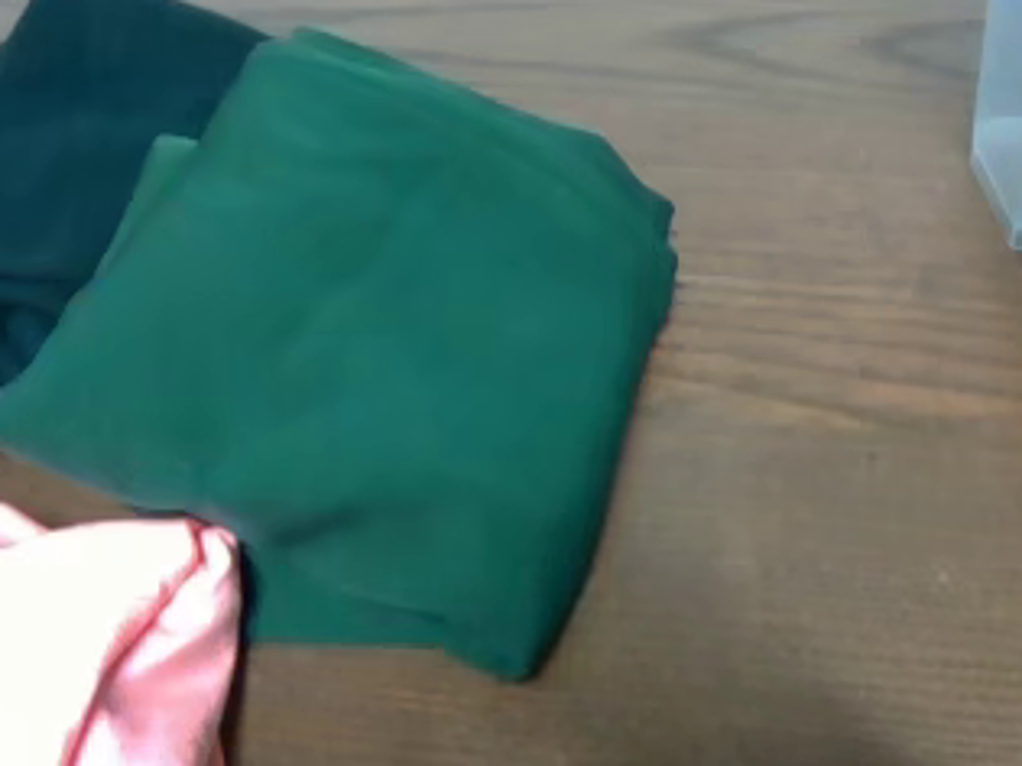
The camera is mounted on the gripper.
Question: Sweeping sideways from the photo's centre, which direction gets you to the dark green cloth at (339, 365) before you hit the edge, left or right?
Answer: Left

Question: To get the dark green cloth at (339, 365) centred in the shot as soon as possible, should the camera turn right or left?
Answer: Left

